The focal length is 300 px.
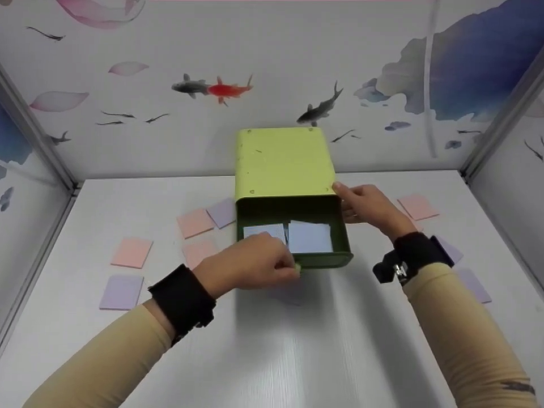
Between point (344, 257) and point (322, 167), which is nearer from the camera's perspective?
point (344, 257)

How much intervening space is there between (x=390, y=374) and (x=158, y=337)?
458mm

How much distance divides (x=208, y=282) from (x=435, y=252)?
1.060ft

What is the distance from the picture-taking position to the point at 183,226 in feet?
2.52

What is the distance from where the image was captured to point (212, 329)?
0.59 meters

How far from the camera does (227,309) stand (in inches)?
24.50

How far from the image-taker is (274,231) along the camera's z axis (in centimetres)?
57.2

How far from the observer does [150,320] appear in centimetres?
30.9

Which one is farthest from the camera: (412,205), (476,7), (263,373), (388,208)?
(412,205)

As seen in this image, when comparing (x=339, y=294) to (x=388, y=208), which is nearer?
(x=388, y=208)

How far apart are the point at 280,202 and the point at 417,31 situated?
0.47 metres

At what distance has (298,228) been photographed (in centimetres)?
57.0

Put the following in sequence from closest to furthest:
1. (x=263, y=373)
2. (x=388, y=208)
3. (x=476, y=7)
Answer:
(x=388, y=208), (x=263, y=373), (x=476, y=7)

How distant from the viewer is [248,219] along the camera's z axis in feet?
1.84

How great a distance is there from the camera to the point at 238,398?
0.51 meters

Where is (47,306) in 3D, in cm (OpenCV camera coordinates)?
(-47.2, 21.5, 60.3)

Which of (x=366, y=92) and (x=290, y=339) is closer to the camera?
(x=290, y=339)

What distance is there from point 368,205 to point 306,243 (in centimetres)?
12.5

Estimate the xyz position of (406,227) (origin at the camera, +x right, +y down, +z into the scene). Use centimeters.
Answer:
(20.2, 3.5, 47.0)

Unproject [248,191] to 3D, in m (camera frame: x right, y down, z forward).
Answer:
(-0.044, -0.023, 0.549)

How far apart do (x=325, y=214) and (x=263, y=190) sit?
12.6cm

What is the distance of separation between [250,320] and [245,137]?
1.240 ft

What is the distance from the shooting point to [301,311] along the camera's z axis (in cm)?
63.7
